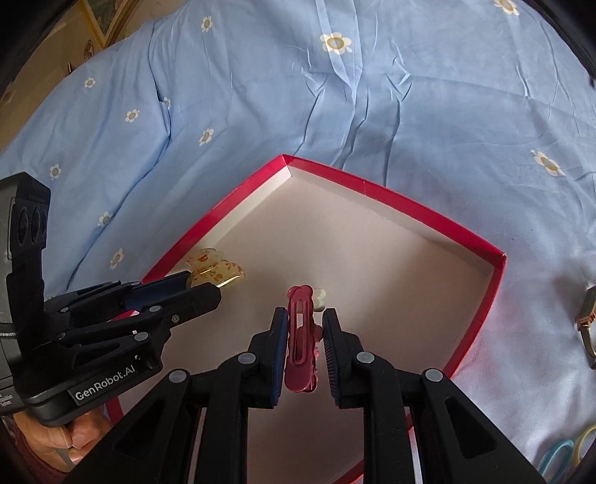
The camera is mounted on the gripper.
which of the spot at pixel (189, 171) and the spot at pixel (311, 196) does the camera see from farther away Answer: the spot at pixel (189, 171)
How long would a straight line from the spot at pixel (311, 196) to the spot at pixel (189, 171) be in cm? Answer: 28.3 cm
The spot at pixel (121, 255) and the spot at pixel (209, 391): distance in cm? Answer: 37.4 cm
